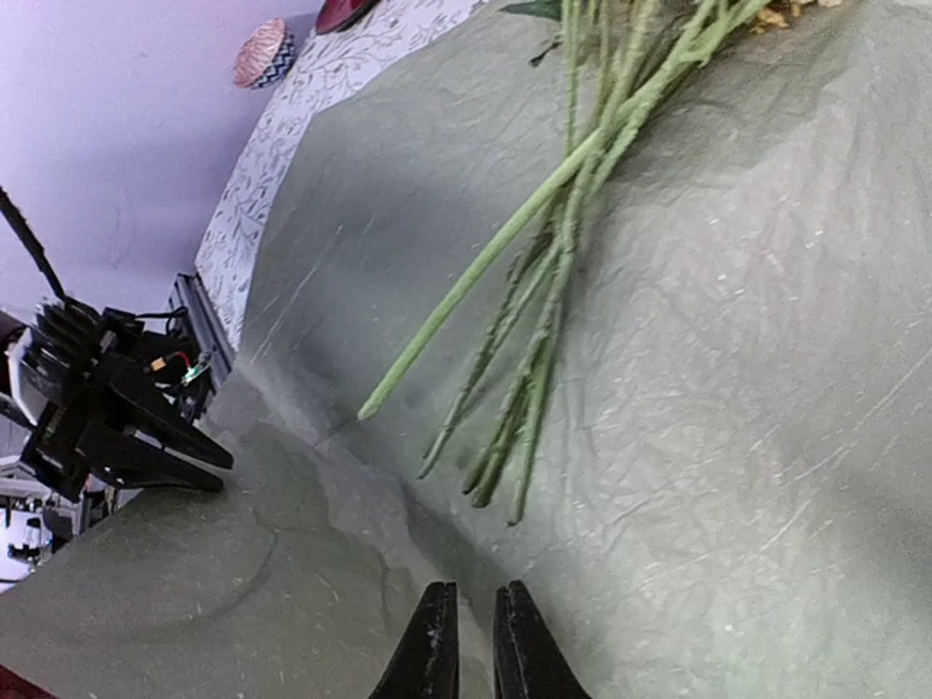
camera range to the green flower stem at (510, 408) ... 0.22 metres
